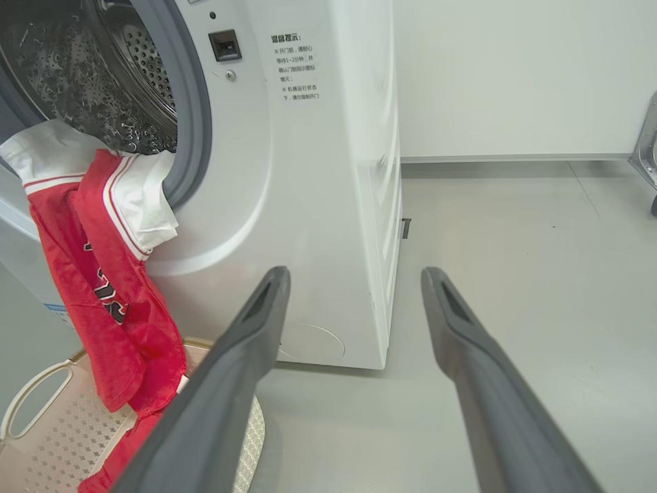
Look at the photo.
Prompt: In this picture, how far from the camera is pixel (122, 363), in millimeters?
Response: 422 millimeters

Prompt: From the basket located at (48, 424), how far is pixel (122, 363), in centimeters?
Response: 11.9 centimeters

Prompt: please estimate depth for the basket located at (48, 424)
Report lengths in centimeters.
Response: 40.4 centimeters

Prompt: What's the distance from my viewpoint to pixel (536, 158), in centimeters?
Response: 86.1 centimeters

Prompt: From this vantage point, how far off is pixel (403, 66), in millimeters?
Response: 814 millimeters

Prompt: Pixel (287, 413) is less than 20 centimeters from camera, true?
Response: Nope

